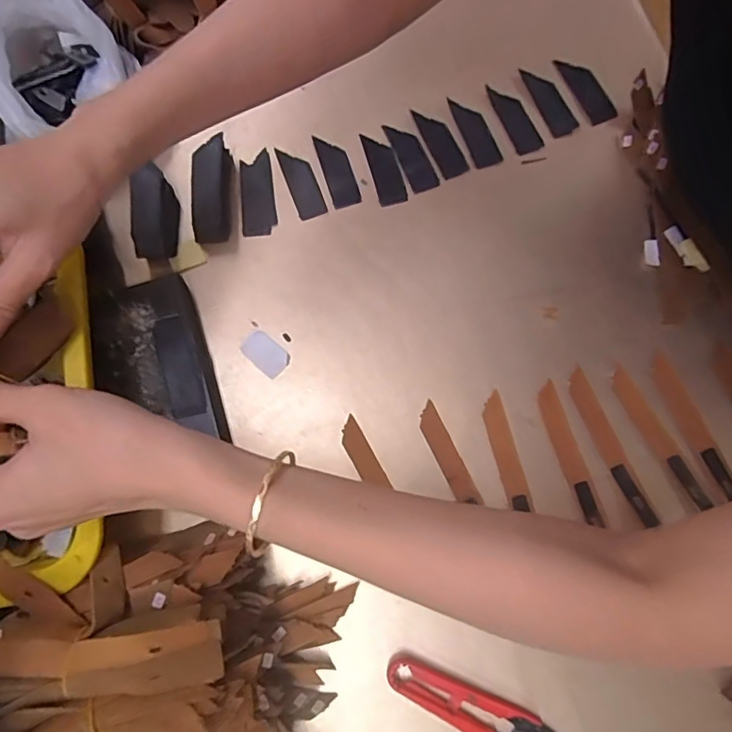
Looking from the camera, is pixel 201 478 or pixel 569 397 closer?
pixel 201 478

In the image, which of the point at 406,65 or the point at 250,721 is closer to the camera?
the point at 250,721

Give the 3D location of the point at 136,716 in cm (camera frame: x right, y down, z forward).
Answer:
(-11.0, 16.8, 25.4)

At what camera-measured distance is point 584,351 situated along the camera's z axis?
1.267 feet

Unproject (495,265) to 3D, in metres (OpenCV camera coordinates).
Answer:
(0.097, -0.075, 0.398)

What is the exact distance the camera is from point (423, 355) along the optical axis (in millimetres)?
386

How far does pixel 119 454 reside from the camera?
0.225 m

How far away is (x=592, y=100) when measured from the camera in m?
0.434

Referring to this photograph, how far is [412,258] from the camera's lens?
15.78 inches

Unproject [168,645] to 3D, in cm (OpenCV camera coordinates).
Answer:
(-9.7, 13.7, 26.1)

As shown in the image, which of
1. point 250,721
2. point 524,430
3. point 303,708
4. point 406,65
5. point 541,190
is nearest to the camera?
point 250,721

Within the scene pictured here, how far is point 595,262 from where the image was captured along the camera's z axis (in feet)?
1.316

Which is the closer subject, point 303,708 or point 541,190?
point 303,708

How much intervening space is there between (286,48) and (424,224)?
0.505 ft

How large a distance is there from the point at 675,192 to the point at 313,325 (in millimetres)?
283

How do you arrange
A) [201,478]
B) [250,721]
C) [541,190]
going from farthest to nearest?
[541,190] → [250,721] → [201,478]

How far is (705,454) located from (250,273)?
0.352 meters

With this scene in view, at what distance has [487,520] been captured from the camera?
9.79 inches

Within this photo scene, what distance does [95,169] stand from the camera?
0.274m

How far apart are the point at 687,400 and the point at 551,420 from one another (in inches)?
3.88

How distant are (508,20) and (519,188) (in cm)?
16.8

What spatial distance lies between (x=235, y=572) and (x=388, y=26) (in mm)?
356

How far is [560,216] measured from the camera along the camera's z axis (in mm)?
409
